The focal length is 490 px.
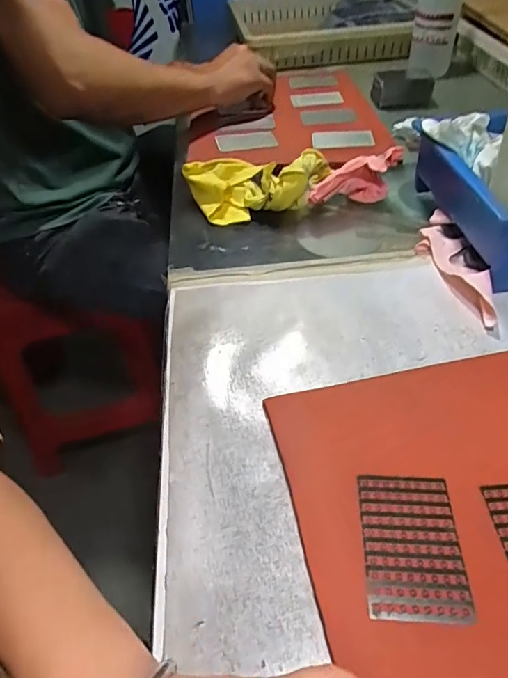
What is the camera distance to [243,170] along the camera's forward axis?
1.933 ft

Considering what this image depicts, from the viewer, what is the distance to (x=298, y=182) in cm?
53.8

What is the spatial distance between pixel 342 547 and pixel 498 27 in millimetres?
985

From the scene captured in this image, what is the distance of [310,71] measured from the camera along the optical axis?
92.8 centimetres

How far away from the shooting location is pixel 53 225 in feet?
2.571

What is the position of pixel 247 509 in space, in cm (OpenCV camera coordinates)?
(-0.4, 11.1, 31.6)

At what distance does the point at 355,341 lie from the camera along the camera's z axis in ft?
1.373

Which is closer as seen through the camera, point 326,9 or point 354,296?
point 354,296

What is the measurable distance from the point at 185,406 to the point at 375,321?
0.183 metres

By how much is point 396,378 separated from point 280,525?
14.9cm

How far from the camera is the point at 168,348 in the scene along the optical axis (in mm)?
427

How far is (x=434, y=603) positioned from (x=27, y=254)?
31.14 inches

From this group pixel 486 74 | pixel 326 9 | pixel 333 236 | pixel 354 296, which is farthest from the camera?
pixel 326 9

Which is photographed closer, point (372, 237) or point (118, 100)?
point (372, 237)

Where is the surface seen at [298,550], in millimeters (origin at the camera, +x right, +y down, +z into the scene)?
(27, 129, 297)

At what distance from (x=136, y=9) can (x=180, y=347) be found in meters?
1.082

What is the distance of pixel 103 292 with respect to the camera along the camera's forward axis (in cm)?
83.3

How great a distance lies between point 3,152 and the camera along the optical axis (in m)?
0.933

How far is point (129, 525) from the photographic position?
110.5cm

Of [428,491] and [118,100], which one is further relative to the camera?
[118,100]

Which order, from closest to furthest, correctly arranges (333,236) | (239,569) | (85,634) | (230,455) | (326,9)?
(85,634) → (239,569) → (230,455) → (333,236) → (326,9)

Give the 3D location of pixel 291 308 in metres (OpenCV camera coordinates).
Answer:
(0.034, -0.029, 0.451)

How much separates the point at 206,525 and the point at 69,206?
64.2 cm
